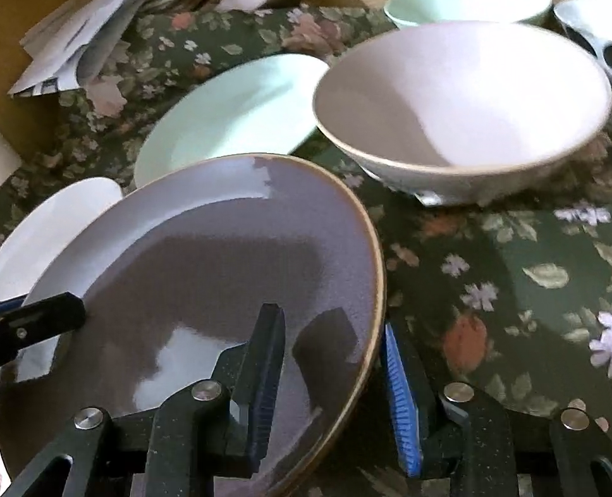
- depth at the pink bowl at (458,114) (millimetres): 221
- depth at the surface at (157,368) (millimetres): 154
- depth at the surface at (440,317) (millimetres): 155
- depth at the surface at (299,0) (millimetres): 351
- depth at the surface at (157,484) (millimetres): 55
- depth at the surface at (122,374) (millimetres): 156
- the surface at (179,416) camera distance (millimetres): 72
